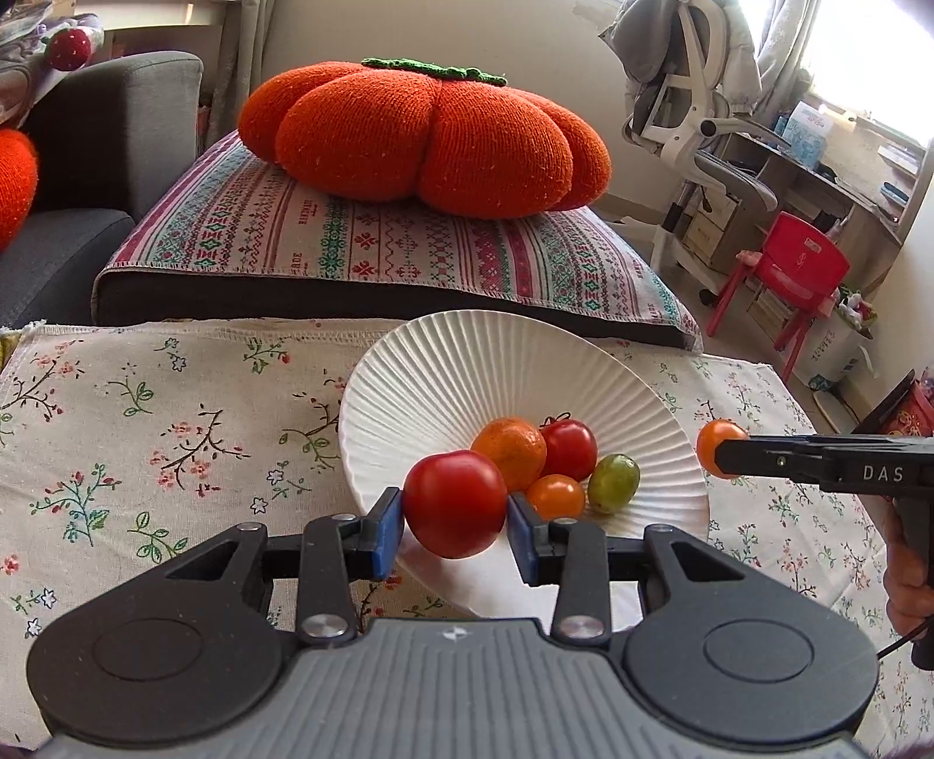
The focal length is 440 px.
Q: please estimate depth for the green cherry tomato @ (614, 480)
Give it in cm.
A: about 22.2 centimeters
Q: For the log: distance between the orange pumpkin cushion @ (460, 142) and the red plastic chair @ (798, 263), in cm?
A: about 129.5 centimeters
